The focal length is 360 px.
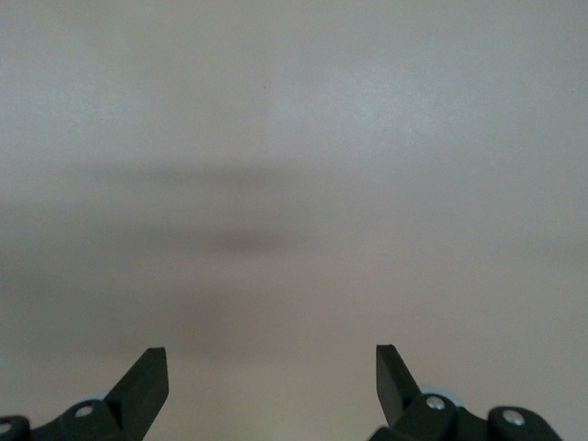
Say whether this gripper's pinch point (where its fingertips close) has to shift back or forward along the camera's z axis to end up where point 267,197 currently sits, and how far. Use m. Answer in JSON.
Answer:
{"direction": "forward", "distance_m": 0.378}

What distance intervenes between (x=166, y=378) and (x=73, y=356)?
1.971 feet

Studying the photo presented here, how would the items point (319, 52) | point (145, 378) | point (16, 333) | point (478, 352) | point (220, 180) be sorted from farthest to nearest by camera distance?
1. point (16, 333)
2. point (478, 352)
3. point (220, 180)
4. point (319, 52)
5. point (145, 378)

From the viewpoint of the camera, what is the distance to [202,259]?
570 mm

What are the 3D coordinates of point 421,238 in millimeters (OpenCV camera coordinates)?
(190, 25, 542)

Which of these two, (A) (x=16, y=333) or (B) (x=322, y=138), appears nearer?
(B) (x=322, y=138)

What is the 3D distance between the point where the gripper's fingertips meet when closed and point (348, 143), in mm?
402

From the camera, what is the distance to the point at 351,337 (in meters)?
0.58

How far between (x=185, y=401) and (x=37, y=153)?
48.1cm

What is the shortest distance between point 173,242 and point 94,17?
13.40 inches

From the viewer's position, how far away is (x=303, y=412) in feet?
2.04

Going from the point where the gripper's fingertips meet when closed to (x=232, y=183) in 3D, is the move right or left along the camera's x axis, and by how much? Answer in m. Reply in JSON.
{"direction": "left", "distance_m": 0.085}

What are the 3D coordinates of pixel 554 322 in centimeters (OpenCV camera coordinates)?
(41.0, 16.1, 55.9)

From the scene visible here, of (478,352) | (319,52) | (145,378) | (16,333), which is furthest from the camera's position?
(16,333)

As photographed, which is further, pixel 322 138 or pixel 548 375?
pixel 548 375

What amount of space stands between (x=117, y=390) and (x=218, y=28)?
19.64 inches

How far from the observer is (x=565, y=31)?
0.47 metres

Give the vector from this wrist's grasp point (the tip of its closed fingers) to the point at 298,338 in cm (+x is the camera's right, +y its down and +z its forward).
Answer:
(1.4, 13.4, 42.7)

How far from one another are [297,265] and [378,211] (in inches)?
5.99

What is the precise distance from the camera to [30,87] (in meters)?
0.53

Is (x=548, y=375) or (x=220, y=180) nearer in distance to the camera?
(x=220, y=180)

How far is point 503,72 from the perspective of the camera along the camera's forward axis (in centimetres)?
48.2

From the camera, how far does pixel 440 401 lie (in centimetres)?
10.4

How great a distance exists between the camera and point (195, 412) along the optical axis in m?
0.64

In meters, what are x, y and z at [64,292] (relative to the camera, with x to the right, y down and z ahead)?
(-0.391, 0.119, 0.594)

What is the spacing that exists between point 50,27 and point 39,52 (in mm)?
41

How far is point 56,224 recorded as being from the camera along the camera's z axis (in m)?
0.57
